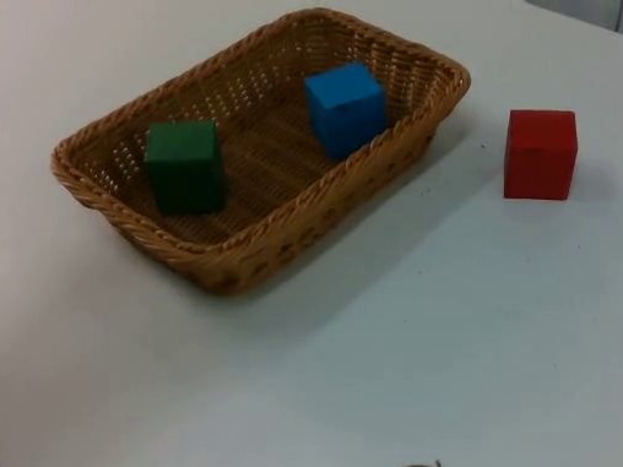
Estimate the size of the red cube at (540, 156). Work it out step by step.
Actual size ≈ 6.7 cm
Opposite edges: (539, 199), (542, 111)
Size in the image = √((542 - 539)² + (199 - 111)²) = 88 px
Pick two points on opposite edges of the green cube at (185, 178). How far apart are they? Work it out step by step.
Actual size ≈ 6.8 cm
Opposite edges: (182, 121), (188, 213)
Size in the image = √((188 - 182)² + (213 - 121)²) = 92 px
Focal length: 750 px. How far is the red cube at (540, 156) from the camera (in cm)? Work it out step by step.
Distance = focal length · actual size / size in the image = 750 · 6.7 / 88 = 57.1 cm
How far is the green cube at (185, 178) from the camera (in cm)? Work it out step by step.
Distance = focal length · actual size / size in the image = 750 · 6.8 / 92 = 55.4 cm
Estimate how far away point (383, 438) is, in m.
0.451
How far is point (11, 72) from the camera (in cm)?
74.4
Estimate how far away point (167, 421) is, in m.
0.467
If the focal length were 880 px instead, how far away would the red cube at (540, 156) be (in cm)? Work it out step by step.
Distance = focal length · actual size / size in the image = 880 · 6.7 / 88 = 67.0 cm
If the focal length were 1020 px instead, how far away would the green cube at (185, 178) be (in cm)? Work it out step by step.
Distance = focal length · actual size / size in the image = 1020 · 6.8 / 92 = 75.4 cm
